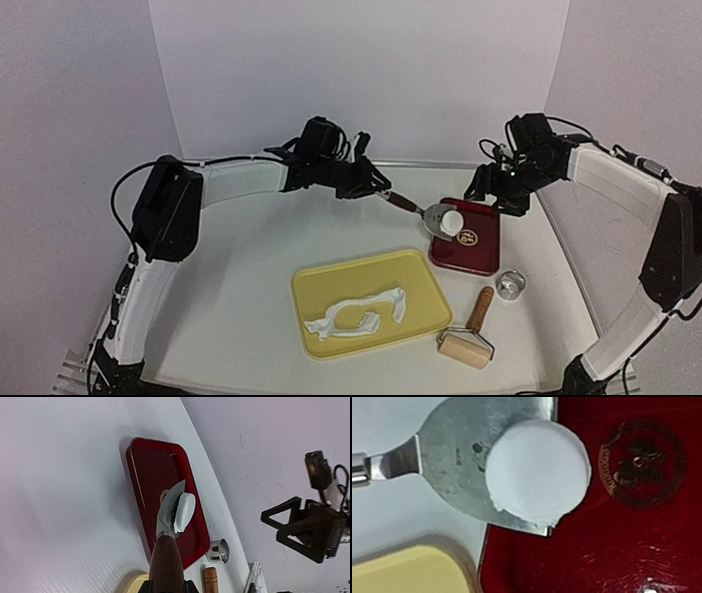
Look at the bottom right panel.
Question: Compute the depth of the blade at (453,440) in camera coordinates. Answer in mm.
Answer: 208 mm

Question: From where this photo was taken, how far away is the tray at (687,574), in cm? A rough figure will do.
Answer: 23 cm

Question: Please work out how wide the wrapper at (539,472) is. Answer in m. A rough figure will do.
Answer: 0.05 m

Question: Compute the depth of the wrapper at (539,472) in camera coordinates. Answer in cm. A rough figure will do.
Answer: 19 cm

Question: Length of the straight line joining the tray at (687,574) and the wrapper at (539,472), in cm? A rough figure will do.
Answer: 12 cm

